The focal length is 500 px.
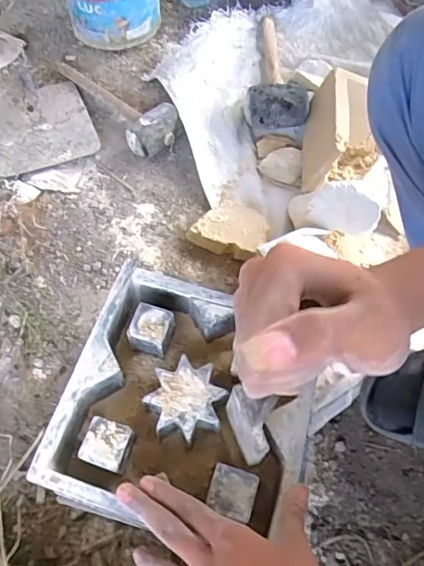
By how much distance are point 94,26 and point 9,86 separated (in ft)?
0.620

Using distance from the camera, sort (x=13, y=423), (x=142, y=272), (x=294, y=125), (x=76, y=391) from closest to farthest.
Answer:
(x=76, y=391) → (x=142, y=272) → (x=13, y=423) → (x=294, y=125)

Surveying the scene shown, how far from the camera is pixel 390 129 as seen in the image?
45.2 cm

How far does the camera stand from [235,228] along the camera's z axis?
0.697 metres

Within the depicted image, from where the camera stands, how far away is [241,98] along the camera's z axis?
2.727 ft

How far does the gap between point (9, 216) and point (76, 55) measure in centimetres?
38.8

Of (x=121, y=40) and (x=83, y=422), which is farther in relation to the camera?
(x=121, y=40)

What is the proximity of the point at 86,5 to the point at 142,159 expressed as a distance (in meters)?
0.307

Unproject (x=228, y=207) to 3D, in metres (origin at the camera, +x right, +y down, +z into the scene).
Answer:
(0.024, -0.112, 0.720)

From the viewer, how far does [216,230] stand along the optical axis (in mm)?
694

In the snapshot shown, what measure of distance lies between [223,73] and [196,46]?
6.5 cm

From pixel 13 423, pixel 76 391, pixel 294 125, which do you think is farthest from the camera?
pixel 294 125

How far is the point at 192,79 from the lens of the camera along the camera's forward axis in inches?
31.68

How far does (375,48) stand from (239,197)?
0.445 metres

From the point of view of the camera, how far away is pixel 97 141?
30.62 inches

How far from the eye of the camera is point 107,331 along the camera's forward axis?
1.676 feet

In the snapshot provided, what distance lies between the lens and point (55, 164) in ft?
2.483

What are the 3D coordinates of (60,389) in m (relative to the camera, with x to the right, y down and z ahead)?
(-0.186, 0.129, 0.616)

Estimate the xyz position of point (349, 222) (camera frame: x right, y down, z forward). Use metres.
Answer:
(0.185, -0.083, 0.676)

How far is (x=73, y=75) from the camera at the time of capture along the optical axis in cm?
84.6

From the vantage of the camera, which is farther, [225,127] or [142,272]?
[225,127]

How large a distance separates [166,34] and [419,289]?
81.2 centimetres

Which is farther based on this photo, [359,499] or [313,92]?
[313,92]
